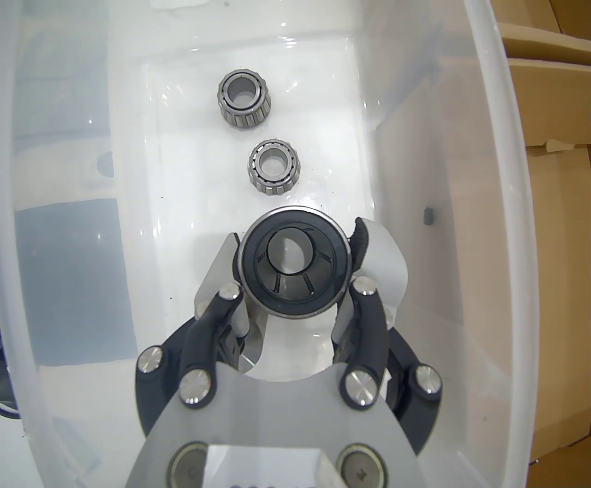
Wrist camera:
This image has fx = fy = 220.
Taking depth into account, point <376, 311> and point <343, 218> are 9.9 centimetres apart.
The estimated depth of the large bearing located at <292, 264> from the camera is 16.0 centimetres.
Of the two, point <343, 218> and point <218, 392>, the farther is point <343, 218>.
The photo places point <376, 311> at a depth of 7.8 centimetres.
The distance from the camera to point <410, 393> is 6.6 centimetres.
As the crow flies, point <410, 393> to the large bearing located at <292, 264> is 10.5 centimetres.
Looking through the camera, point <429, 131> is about 10.6 centimetres away.
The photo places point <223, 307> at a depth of 8.4 centimetres.
